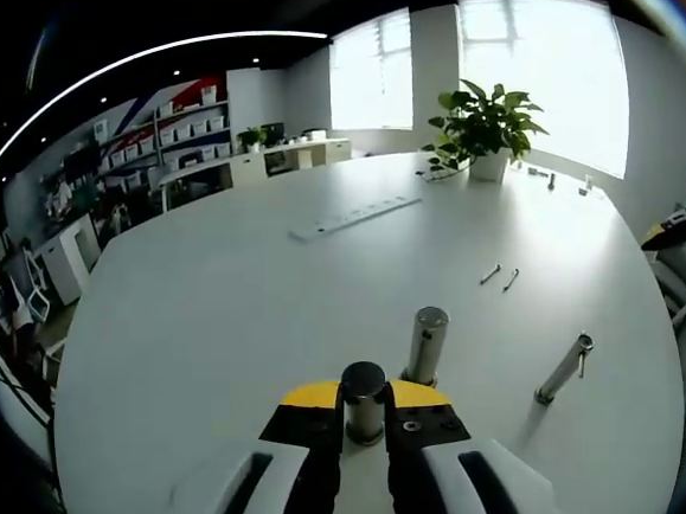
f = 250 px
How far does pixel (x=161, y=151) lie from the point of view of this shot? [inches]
around 139.7in

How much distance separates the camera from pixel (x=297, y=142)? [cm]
around 327.7cm

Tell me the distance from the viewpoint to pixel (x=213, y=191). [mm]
around 4069mm

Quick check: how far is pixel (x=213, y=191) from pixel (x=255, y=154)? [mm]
around 2064mm

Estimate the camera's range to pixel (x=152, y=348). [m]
around 0.192m

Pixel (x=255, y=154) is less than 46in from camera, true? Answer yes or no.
no

